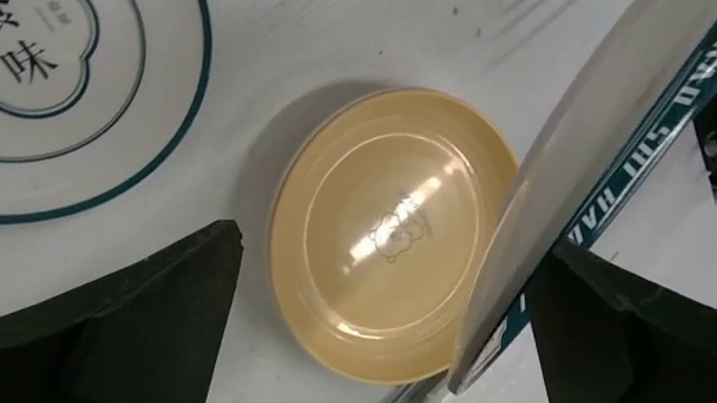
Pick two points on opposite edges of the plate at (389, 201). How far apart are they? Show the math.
Actual size ~ 19.1 cm
Edge pixels: (333, 368), (428, 90)
Size in the image = sqrt((428 - 333)**2 + (368 - 90)**2) = 294 px
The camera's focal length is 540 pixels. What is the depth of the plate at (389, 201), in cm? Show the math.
Distance from the camera = focal length * actual size / size in the image = 540 * 19.1 / 294 = 35.1 cm
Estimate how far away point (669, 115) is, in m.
0.197
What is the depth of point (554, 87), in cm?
46.1
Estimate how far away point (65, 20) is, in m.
0.265
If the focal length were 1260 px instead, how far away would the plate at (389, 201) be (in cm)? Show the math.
Distance from the camera = focal length * actual size / size in the image = 1260 * 19.1 / 294 = 81.9 cm
